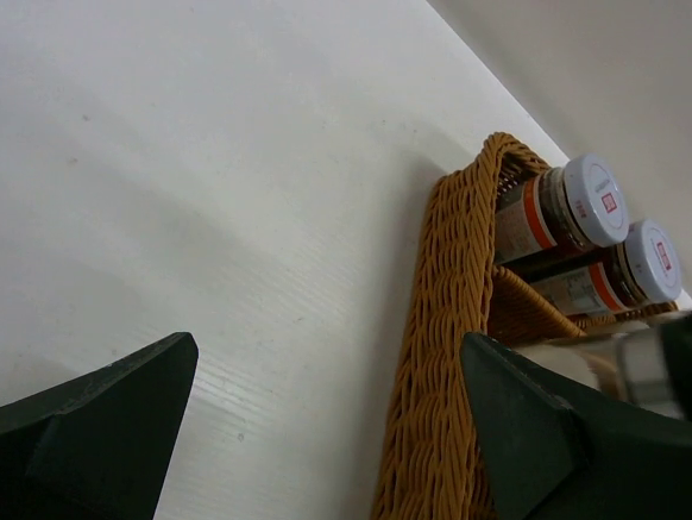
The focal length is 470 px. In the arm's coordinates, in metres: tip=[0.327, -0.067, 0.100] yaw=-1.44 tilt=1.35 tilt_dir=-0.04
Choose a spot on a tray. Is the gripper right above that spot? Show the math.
Tray: at (432, 393)
Spot straight below the gripper: (213, 388)
Offset right in the picture ≈ 0.108 m
Offset up in the picture ≈ 0.005 m
Picture right, in the arm's axes = (cos(yaw), sin(yaw)) = (cos(-1.44), sin(-1.44)) = (0.130, -0.991)
Picture up, in the arm's axes = (-sin(yaw), cos(yaw)) = (0.991, 0.130)
Move = offset right * picture right + offset up * picture up = 0.108 * (0.130, -0.991) + 0.005 * (0.991, 0.130) = (0.019, -0.106) m
Target = tip + move = (0.327, -0.067) + (0.019, -0.106) = (0.346, -0.173) m
Distance to move = sqrt(0.019^2 + (-0.106)^2) = 0.108 m
Lined up (within 0.02 m)? 0.108 >= 0.02, so no
